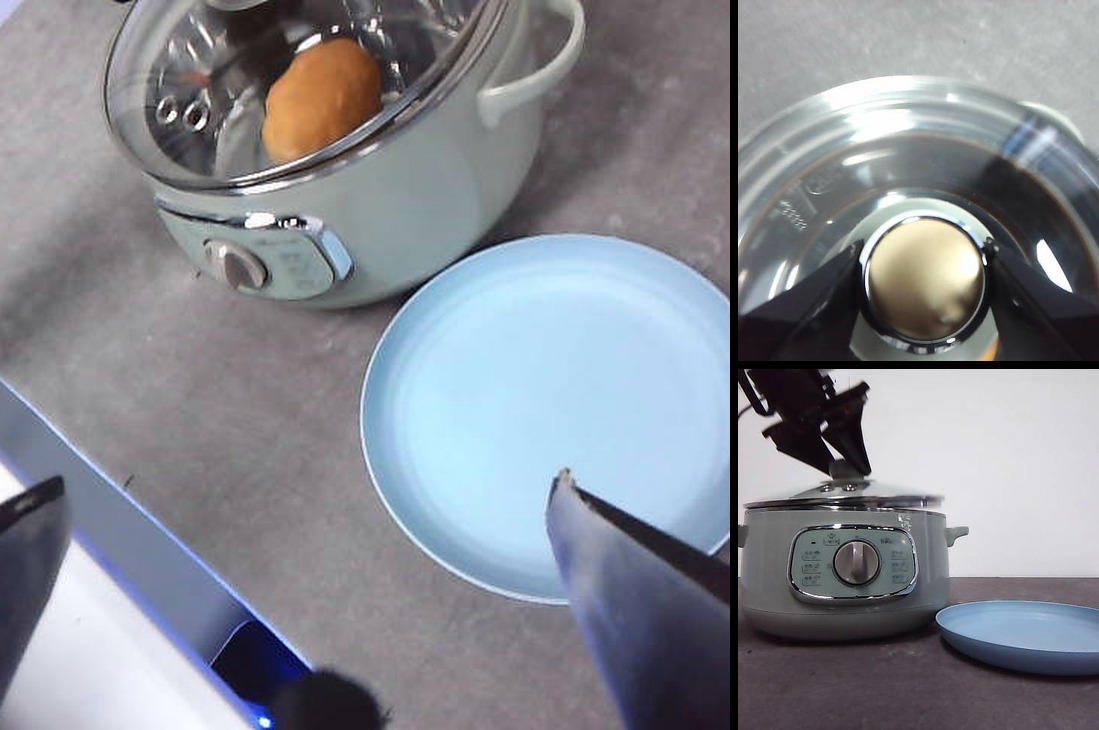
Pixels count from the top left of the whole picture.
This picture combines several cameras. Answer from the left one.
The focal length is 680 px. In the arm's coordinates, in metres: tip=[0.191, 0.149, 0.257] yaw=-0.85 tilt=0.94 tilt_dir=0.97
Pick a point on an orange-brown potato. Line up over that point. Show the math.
Orange-brown potato: pixel (320, 94)
Where the gripper would land: (466, 662)
Error right in the image ≈ -0.038 m
Error up in the image ≈ 0.286 m
Image right, in the arm's axes = (cos(yaw), sin(yaw)) = (cos(-0.85), sin(-0.85)) = (0.660, -0.751)
Image up, in the arm's axes = (-sin(yaw), cos(yaw)) = (0.751, 0.660)
Move = error right × image right + error up × image up = -0.038 × (0.660, -0.751) + 0.286 × (0.751, 0.660) = (0.190, 0.217) m
Target = tip + move = (0.191, 0.149) + (0.190, 0.217) = (0.381, 0.366) m
Distance to move = √(0.190² + 0.217²) = 0.288 m
Lined up to begin with (within 0.02 m)? 0.288 ≥ 0.02, so no
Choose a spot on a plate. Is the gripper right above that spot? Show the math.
Plate: pixel (570, 403)
Where the gripper would land: (466, 662)
Error right in the image ≈ 0.069 m
Error up in the image ≈ 0.124 m
Image right, in the arm's axes = (cos(yaw), sin(yaw)) = (cos(-0.85), sin(-0.85)) = (0.660, -0.751)
Image up, in the arm's axes = (-sin(yaw), cos(yaw)) = (0.751, 0.660)
Move = error right × image right + error up × image up = 0.069 × (0.660, -0.751) + 0.124 × (0.751, 0.660) = (0.139, 0.030) m
Target = tip + move = (0.191, 0.149) + (0.139, 0.030) = (0.330, 0.179) m
Distance to move = √(0.139² + 0.030²) = 0.142 m
Lined up (within 0.02 m)? 0.142 ≥ 0.02, so no
